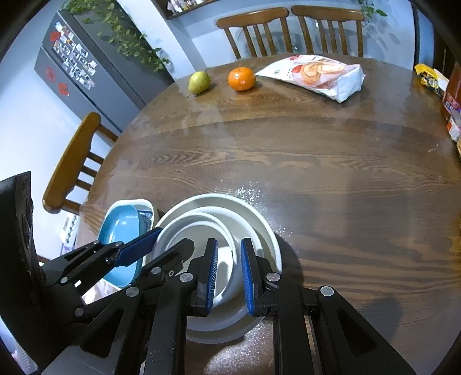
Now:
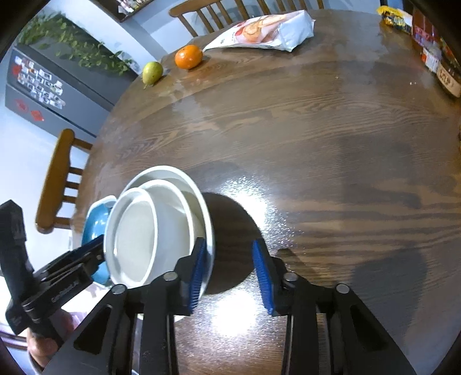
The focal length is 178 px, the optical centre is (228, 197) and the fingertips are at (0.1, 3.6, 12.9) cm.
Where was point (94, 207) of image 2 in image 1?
[119, 206]
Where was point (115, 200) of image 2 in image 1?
[148, 205]
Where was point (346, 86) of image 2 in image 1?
[382, 150]
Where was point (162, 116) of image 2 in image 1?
[208, 132]
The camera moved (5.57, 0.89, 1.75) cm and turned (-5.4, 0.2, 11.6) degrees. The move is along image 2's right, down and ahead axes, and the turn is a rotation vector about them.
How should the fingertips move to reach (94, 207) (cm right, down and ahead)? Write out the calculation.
Same point in image 1: (119, 206)
Lens distortion: too large to triangulate
Estimated depth ~ 24.9 cm
Right of the camera ~ -23.6 cm
Down from the camera ~ 1.8 cm
From the fingertips = (right, down, depth) - fingertips = (-23.6, 1.8, 24.9) - (0.1, 3.6, 12.9) = (-23.7, -1.8, 12.0) cm
Between the fingers? no
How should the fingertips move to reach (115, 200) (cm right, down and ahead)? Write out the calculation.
Same point in image 1: (148, 205)
Lens distortion: too large to triangulate
Estimated depth ~ 22.5 cm
Right of the camera ~ -16.8 cm
Down from the camera ~ 0.3 cm
From the fingertips = (right, down, depth) - fingertips = (-16.8, 0.3, 22.5) - (0.1, 3.6, 12.9) = (-16.9, -3.3, 9.6) cm
Between the fingers? no
